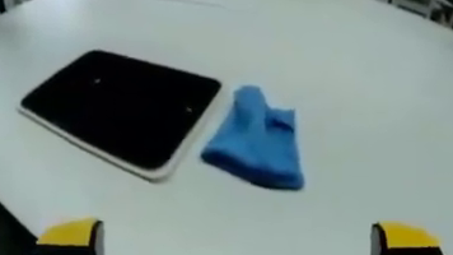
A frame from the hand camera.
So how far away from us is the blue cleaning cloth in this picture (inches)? 9.3in
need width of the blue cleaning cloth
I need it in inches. 3.2in
